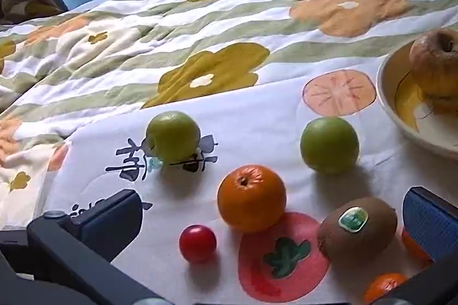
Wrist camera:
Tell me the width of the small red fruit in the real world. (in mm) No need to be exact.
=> 31 mm
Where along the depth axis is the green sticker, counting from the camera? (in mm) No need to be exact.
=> 282 mm
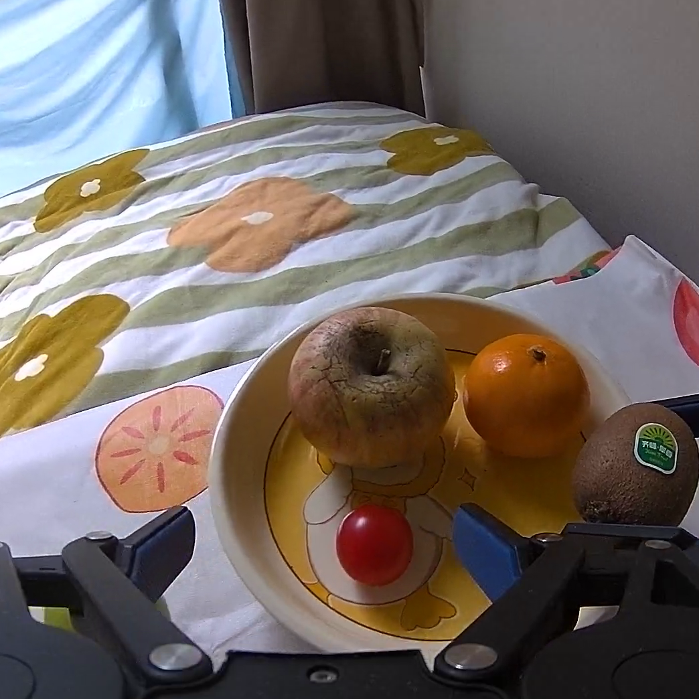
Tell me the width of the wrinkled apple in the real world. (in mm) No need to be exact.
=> 70 mm
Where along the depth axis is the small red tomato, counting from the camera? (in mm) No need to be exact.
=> 188 mm
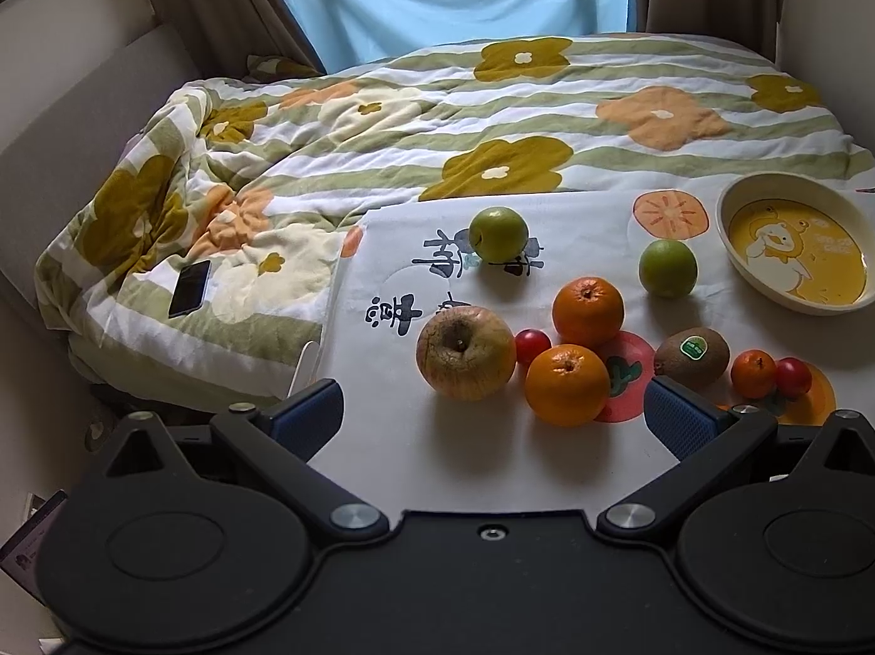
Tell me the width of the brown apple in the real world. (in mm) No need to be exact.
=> 72 mm
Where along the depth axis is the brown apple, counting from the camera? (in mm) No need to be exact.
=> 327 mm
